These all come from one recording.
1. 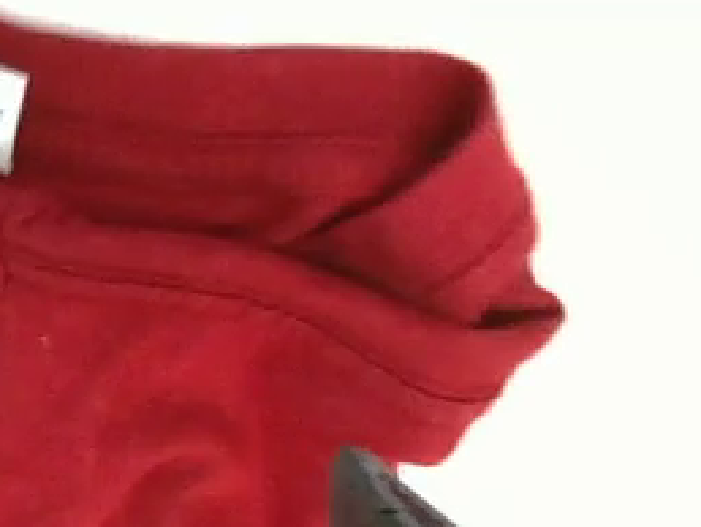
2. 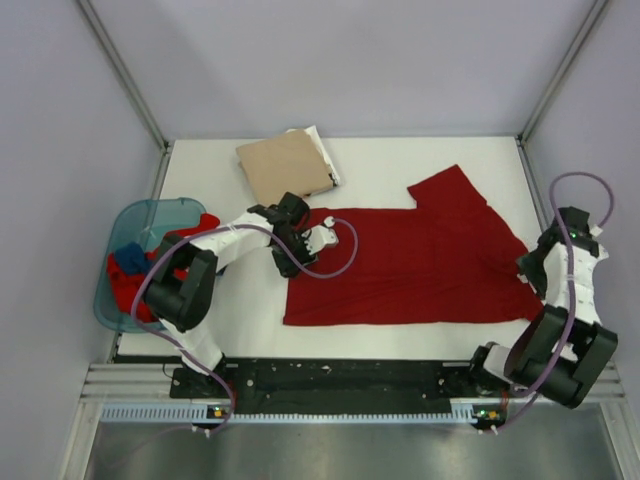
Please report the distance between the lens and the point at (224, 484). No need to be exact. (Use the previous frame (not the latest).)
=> 223 mm
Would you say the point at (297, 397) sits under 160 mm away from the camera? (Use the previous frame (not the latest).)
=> no
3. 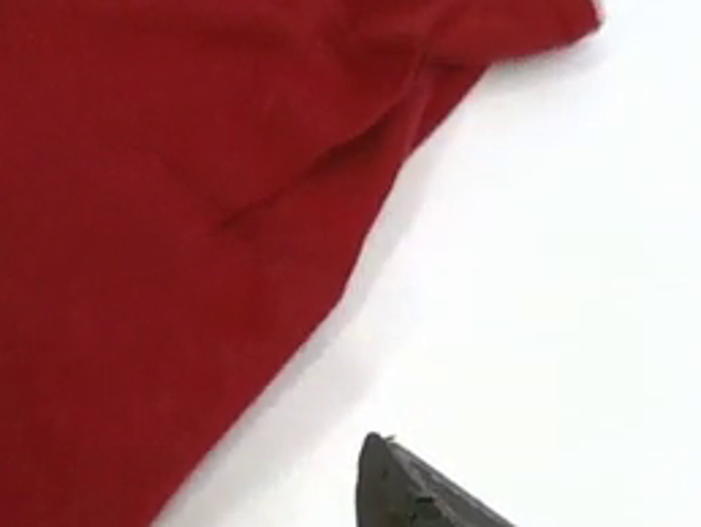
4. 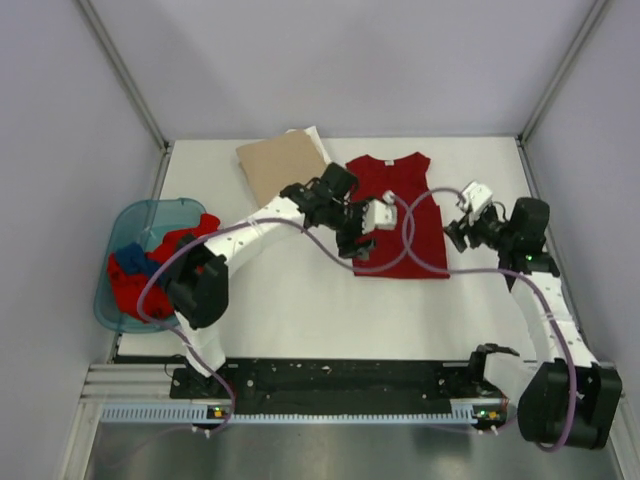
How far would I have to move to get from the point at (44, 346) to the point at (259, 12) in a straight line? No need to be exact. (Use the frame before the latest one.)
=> 149 mm
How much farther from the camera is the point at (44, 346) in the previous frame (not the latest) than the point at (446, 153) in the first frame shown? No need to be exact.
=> 92 mm
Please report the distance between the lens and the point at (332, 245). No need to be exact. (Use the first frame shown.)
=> 209 mm
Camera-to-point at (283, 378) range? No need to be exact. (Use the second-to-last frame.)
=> 343 mm
